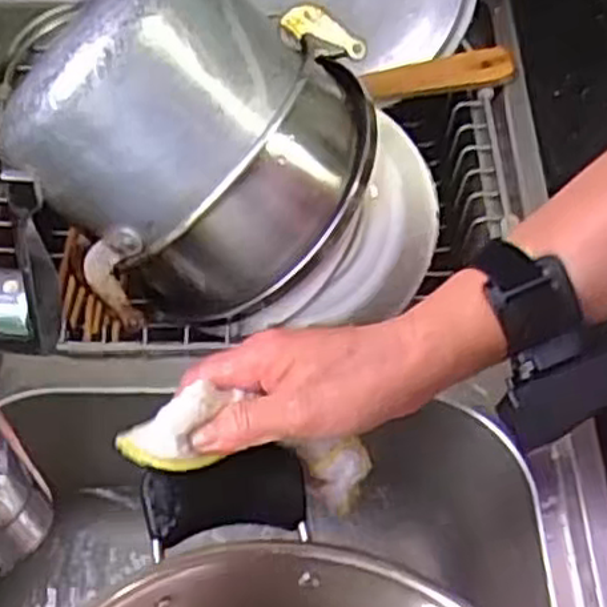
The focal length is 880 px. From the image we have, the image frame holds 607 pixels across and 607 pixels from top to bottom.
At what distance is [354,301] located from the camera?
0.549 m

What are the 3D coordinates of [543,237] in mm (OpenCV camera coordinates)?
(110, -30, 415)

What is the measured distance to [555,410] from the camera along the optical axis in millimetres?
419

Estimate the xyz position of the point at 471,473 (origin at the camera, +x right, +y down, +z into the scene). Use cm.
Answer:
(10.3, 10.5, 55.2)

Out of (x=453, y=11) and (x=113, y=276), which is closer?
(x=113, y=276)

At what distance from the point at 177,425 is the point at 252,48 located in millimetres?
215

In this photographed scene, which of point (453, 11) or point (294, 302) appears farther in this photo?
point (453, 11)

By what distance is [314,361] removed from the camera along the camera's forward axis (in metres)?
0.413

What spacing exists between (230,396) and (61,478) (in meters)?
0.223

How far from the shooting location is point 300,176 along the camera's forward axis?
1.672 feet

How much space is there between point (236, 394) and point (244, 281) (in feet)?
0.376

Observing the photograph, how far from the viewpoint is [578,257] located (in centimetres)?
40.7

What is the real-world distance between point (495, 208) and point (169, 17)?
24.9 centimetres

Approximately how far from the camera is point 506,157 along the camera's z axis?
61.9cm

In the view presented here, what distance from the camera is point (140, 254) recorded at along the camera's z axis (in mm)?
515

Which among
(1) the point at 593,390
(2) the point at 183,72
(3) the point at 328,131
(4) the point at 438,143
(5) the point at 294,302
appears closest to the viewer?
(1) the point at 593,390

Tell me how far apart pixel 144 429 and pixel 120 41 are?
199 mm

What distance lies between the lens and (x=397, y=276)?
56.5 centimetres

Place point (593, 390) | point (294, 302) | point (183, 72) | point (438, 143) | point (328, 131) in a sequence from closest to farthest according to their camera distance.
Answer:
point (593, 390), point (183, 72), point (294, 302), point (328, 131), point (438, 143)

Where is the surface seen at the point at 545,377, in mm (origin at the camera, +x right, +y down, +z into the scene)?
(112, 35, 420)

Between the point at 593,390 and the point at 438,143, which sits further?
the point at 438,143

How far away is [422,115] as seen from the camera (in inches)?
27.05

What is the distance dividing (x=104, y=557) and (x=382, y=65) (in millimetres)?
398
